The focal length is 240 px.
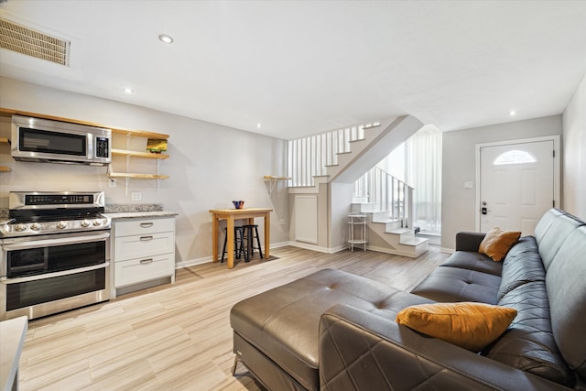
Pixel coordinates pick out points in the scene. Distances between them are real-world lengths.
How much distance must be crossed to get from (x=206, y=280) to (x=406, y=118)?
3772mm

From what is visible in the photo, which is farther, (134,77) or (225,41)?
(134,77)

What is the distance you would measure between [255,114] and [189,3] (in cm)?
219

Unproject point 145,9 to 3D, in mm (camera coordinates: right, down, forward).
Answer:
(-1010, -1269, 1637)

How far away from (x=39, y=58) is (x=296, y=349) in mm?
3210

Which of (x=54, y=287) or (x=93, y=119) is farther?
(x=93, y=119)

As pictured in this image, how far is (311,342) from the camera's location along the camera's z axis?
1125 mm

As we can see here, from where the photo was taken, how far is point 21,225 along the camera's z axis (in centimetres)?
214

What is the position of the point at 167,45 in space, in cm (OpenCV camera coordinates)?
(-106, -127, 203)

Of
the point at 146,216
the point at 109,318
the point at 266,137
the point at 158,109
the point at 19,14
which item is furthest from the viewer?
the point at 266,137

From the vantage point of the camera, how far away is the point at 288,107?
11.4ft

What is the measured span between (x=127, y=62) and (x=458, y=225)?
5.47 meters

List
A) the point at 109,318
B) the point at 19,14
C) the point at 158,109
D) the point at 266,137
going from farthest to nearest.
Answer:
the point at 266,137 → the point at 158,109 → the point at 109,318 → the point at 19,14

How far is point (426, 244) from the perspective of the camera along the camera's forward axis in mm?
4762

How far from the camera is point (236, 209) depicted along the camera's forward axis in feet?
13.5

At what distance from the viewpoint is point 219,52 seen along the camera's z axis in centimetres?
213

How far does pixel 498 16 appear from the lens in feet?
5.51

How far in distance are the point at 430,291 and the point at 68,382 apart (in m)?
2.44

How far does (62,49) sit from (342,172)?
13.0 feet

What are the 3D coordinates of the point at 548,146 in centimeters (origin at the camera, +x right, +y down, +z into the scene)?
(392, -75, 369)

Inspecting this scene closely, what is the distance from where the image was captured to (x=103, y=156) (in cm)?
285

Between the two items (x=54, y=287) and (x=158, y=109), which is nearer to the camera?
(x=54, y=287)

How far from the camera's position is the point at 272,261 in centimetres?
408
